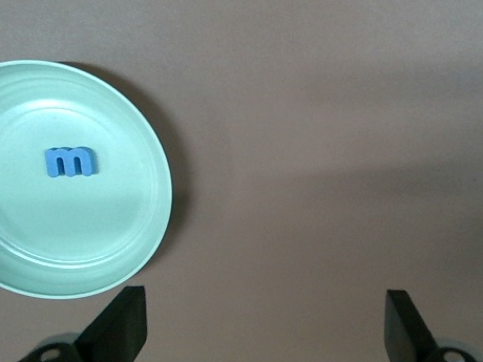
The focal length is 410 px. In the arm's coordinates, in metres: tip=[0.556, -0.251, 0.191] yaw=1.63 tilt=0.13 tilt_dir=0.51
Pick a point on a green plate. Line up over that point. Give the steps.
Green plate: at (63, 185)
Where the gripper would land: (267, 180)
Offset right in the picture ≈ -0.174 m
Offset up in the picture ≈ 0.002 m
Picture right, in the arm's axes = (cos(yaw), sin(yaw)) = (cos(1.63), sin(1.63)) = (-0.059, 0.998)
Picture up, in the arm's axes = (-sin(yaw), cos(yaw)) = (-0.998, -0.059)
Move = offset right × picture right + offset up × picture up = -0.174 × (-0.059, 0.998) + 0.002 × (-0.998, -0.059) = (0.008, -0.174) m
Goal = tip + move = (0.556, -0.251) + (0.008, -0.174) = (0.564, -0.425) m
Distance to move = √(0.008² + (-0.174)²) = 0.174 m
Lined up to begin with (within 0.02 m)? 0.174 ≥ 0.02, so no
